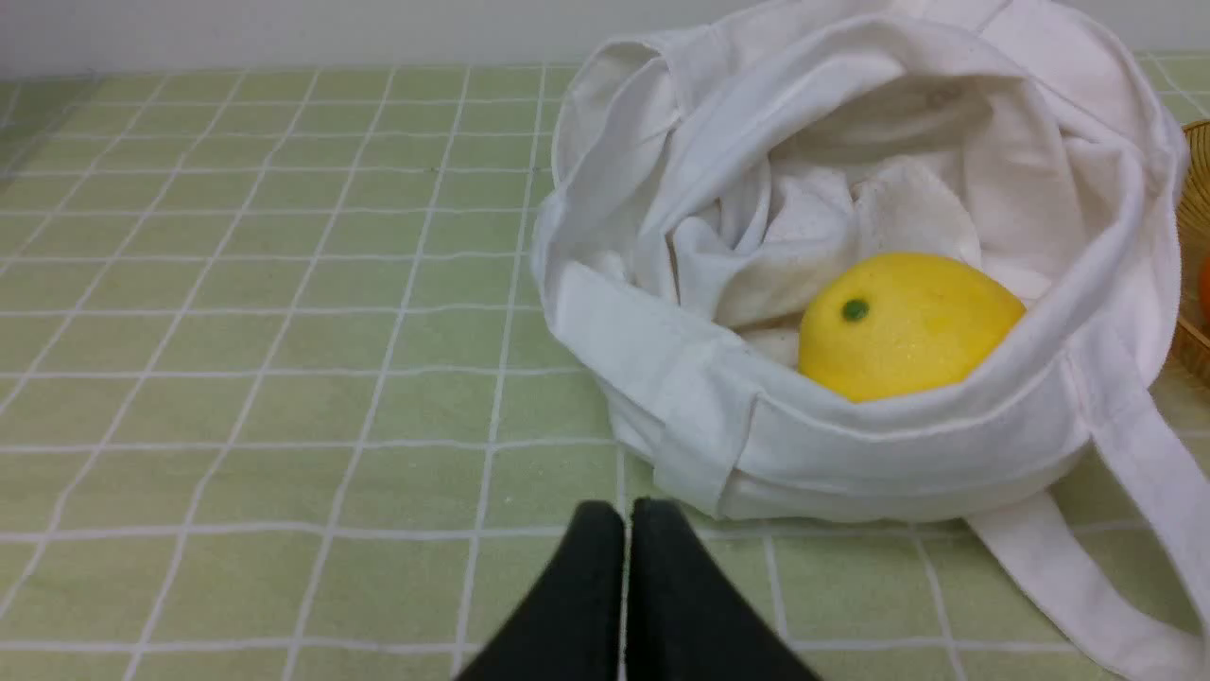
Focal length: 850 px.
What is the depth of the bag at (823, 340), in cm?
23.3
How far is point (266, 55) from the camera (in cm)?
55.9
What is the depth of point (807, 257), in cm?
27.0
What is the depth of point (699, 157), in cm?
28.5
